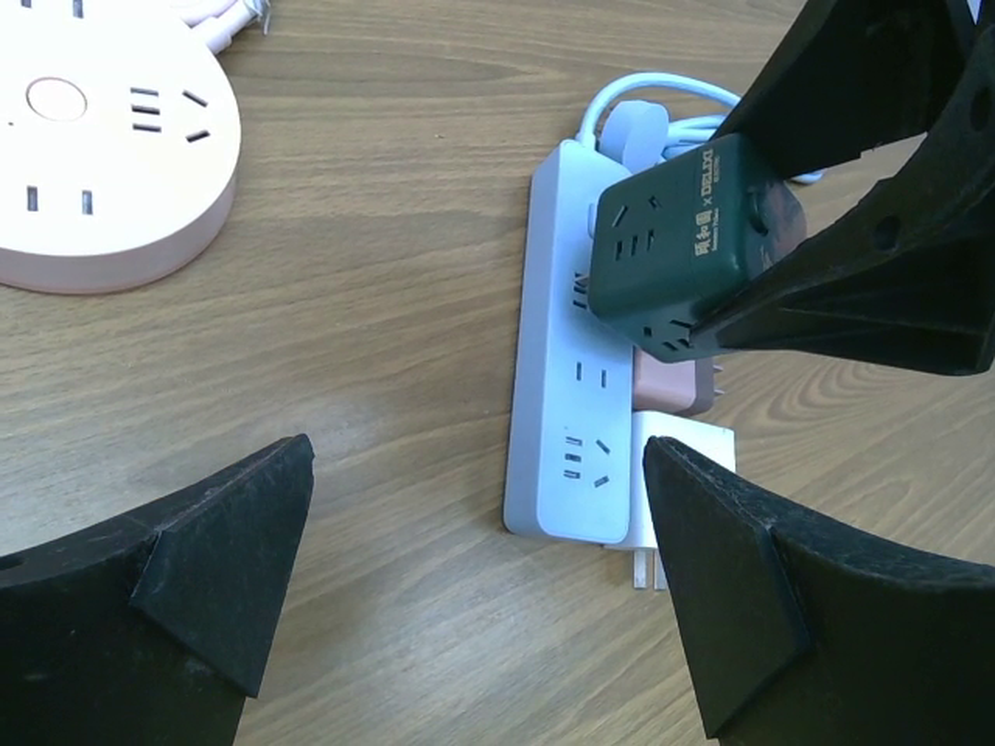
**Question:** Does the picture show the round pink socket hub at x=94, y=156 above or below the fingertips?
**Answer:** Above

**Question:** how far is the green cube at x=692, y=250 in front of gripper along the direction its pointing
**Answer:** ~2.6 inches

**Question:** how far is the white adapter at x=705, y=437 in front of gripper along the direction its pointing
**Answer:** ~2.5 inches

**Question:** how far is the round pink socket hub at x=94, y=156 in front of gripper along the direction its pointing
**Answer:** ~3.2 inches

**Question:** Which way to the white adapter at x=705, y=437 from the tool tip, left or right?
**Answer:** Right

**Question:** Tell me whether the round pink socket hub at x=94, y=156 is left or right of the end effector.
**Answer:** Left

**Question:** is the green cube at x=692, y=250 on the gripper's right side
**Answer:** Yes

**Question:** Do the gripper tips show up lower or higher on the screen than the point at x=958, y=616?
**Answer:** Higher

